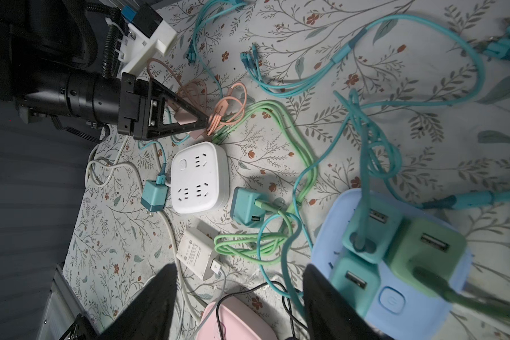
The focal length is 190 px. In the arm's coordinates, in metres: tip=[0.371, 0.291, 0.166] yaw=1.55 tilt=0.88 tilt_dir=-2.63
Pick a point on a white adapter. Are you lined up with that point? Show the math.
White adapter: pixel (199, 182)
Where the gripper would land if lowered straight down: (306, 242)
Offset right in the image ≈ -0.140 m
Offset up in the image ≈ 0.075 m
Image right, in the arm's axes = (cos(yaw), sin(yaw)) = (cos(1.55), sin(1.55)) = (0.021, 1.000)
Image up, in the arm's axes = (-sin(yaw), cos(yaw)) = (-1.000, 0.021)
Move = offset right * image right + offset up * image up = -0.140 * (0.021, 1.000) + 0.075 * (-1.000, 0.021) = (-0.078, -0.138) m
Goal = tip + move = (0.371, 0.291) + (-0.078, -0.138) = (0.293, 0.153) m
Length of the move = sqrt((-0.078)^2 + (-0.138)^2) = 0.159 m
Lined up (within 0.02 m)? 0.159 >= 0.02, so no
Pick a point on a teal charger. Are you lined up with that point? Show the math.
Teal charger: pixel (386, 216)
Where the gripper would land if lowered straight down: (306, 242)
Offset right in the image ≈ 0.071 m
Offset up in the image ≈ 0.026 m
Image right, in the arm's axes = (cos(yaw), sin(yaw)) = (cos(1.55), sin(1.55)) = (0.021, 1.000)
Image up, in the arm's axes = (-sin(yaw), cos(yaw)) = (-1.000, 0.021)
Move = offset right * image right + offset up * image up = 0.071 * (0.021, 1.000) + 0.026 * (-1.000, 0.021) = (-0.025, 0.072) m
Goal = tip + move = (0.371, 0.291) + (-0.025, 0.072) = (0.346, 0.363) m
Length of the move = sqrt((-0.025)^2 + 0.072^2) = 0.076 m
Lined up (within 0.02 m)? 0.076 >= 0.02, so no
